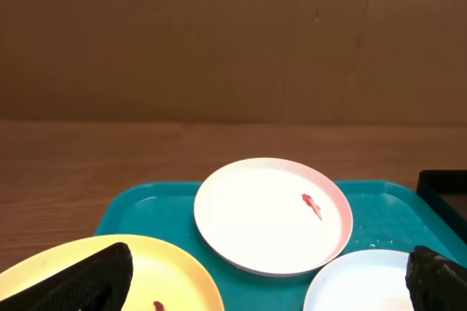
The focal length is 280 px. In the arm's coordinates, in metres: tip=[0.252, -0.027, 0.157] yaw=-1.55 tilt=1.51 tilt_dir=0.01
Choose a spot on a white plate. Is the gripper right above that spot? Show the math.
White plate: pixel (357, 286)
Going straight down, the gripper lands: below the image
Offset right in the image ~ 0.101 m
Offset up in the image ~ 0.111 m
Image right, in the arm's axes = (cos(yaw), sin(yaw)) = (cos(-1.55), sin(-1.55)) = (0.021, -1.000)
Image up, in the arm's axes = (-sin(yaw), cos(yaw)) = (1.000, 0.021)
Move = offset right * image right + offset up * image up = 0.101 * (0.021, -1.000) + 0.111 * (1.000, 0.021) = (0.113, -0.099) m
Goal = tip + move = (0.252, -0.027) + (0.113, -0.099) = (0.365, -0.126) m
Distance to move = sqrt(0.113**2 + (-0.099)**2) = 0.150 m
Lined up (within 0.02 m)? 0.150 >= 0.02, so no
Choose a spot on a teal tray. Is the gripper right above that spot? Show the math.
Teal tray: pixel (397, 224)
Going straight down, the gripper lands: below the image
Offset right in the image ~ 0.181 m
Offset up in the image ~ 0.210 m
Image right, in the arm's axes = (cos(yaw), sin(yaw)) = (cos(-1.55), sin(-1.55)) = (0.021, -1.000)
Image up, in the arm's axes = (-sin(yaw), cos(yaw)) = (1.000, 0.021)
Move = offset right * image right + offset up * image up = 0.181 * (0.021, -1.000) + 0.210 * (1.000, 0.021) = (0.214, -0.177) m
Goal = tip + move = (0.252, -0.027) + (0.214, -0.177) = (0.466, -0.204) m
Distance to move = sqrt(0.214**2 + (-0.177)**2) = 0.278 m
Lined up (within 0.02 m)? 0.278 >= 0.02, so no
